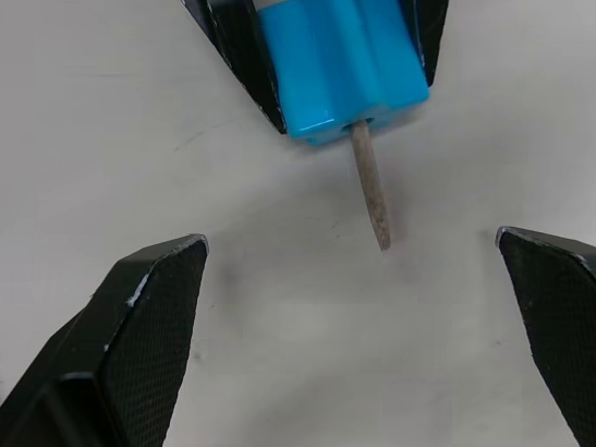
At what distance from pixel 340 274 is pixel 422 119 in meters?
0.047

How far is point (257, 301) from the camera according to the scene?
0.113 metres

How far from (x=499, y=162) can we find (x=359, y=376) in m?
0.067

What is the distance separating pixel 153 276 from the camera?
0.071m

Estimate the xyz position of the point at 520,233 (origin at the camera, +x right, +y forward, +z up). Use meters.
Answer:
(0.049, 0.093, -0.002)

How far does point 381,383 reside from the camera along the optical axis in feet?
0.367

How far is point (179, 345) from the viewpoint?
3.31 inches

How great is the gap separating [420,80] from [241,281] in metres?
0.067

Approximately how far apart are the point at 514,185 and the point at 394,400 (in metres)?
0.065

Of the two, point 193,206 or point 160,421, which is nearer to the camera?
point 160,421

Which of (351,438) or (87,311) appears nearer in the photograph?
(87,311)

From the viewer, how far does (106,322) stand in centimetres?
6.3

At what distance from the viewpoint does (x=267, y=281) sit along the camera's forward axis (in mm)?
114

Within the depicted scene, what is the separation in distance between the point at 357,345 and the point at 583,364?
2.13 inches

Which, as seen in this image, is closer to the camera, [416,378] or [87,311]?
[87,311]

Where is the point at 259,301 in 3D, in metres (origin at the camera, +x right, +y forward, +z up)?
(-0.010, 0.113, -0.020)

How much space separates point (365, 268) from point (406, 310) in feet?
0.050

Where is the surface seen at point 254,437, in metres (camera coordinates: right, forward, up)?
(-0.011, 0.110, -0.054)

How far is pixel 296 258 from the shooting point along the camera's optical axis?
11.4 centimetres

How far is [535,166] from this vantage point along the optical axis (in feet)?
0.361

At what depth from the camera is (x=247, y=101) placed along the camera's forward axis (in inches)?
4.55
